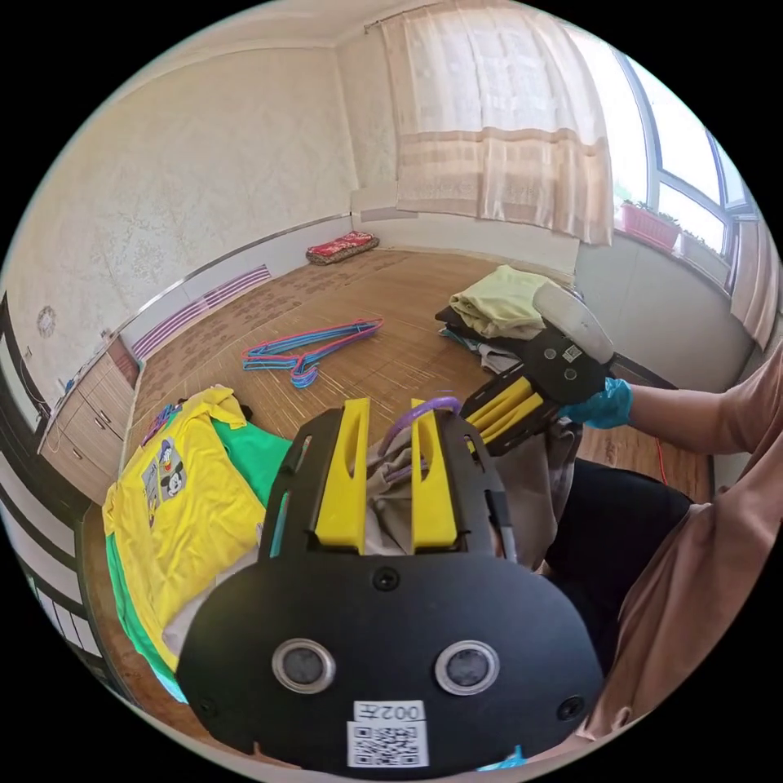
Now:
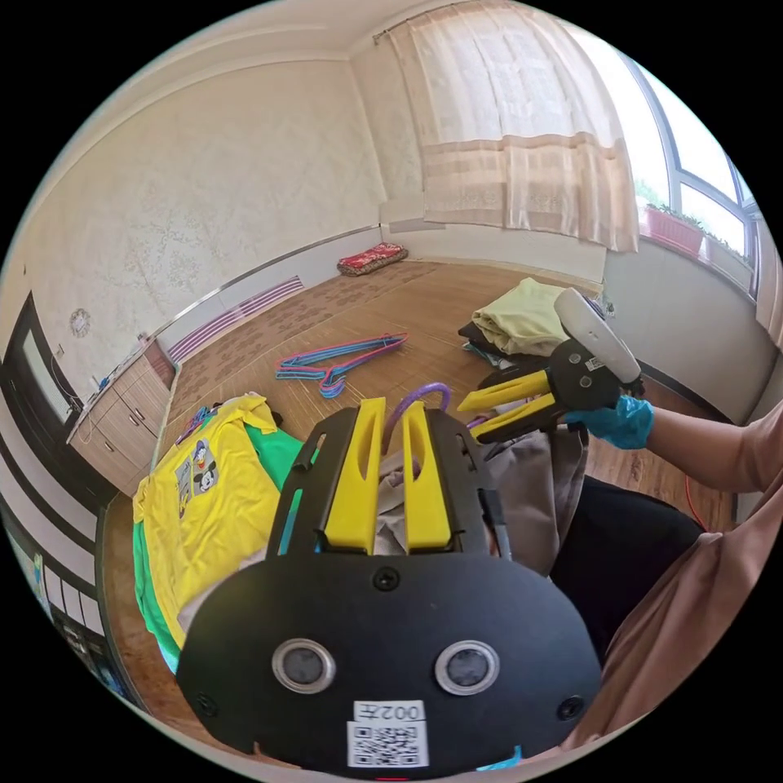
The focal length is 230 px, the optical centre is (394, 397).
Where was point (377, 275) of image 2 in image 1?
[346, 263]
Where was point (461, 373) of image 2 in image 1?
[439, 358]
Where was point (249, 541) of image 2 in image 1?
[225, 548]
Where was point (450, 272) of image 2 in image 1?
[422, 261]
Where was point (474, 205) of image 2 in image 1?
[448, 195]
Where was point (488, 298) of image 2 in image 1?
[463, 285]
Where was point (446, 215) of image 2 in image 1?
[419, 204]
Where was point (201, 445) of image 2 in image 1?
[166, 445]
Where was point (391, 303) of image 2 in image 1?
[363, 290]
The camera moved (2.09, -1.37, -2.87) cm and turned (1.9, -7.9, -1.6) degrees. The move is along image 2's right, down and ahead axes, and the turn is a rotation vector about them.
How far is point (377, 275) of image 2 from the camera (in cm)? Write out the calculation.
Same point in image 1: (346, 263)
Lens distortion: too large to triangulate
Estimated depth ~ 160.2 cm
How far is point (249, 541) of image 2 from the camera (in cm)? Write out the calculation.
Same point in image 1: (225, 548)
Lens distortion: too large to triangulate
Estimated depth ~ 32.5 cm
